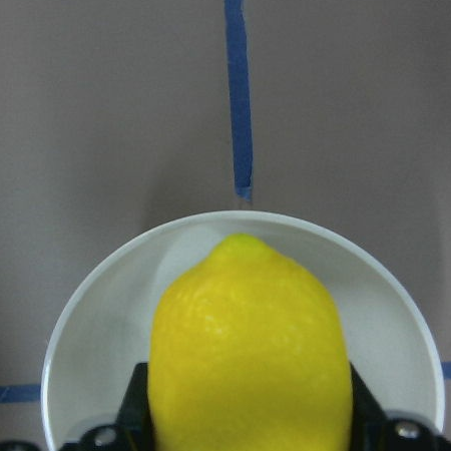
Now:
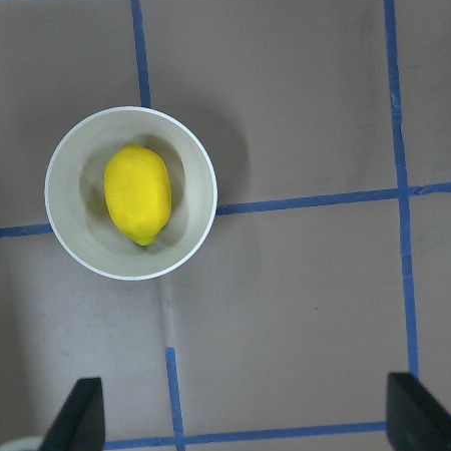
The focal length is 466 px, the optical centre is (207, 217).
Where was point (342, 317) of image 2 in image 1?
out of view
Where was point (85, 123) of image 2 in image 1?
[140, 244]
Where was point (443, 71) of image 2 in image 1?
out of view
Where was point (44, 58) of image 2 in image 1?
[45, 71]
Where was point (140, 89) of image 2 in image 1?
[234, 138]
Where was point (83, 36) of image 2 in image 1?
[124, 29]
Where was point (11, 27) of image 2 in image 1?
out of view
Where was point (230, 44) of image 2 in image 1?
[420, 54]
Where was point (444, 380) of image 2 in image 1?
out of view
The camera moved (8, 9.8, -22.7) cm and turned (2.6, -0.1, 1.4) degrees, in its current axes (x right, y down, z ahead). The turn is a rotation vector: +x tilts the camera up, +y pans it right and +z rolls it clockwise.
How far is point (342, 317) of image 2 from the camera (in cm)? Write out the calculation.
Same point in image 1: out of view, so can't triangulate
Depth by eye: about 47.2 cm
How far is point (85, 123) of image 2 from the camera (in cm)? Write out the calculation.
Same point in image 1: (140, 244)
Lens distortion: small
Corrected for the turn = (140, 244) rotated by (-2.6, 0.1, -1.4) degrees = (142, 267)
Disparity in y = 267 - 123 = 144 px
Pixels from centre = 267 - 217 = 50 px
Depth = (focal length * move down - pixels from centre * move ahead) / disparity = (466 * 9.8 - 50 * (-22.7)) / 144 = (4566.8 - (-1135)) / 144 = 5701.8 / 144 = 39.6 cm
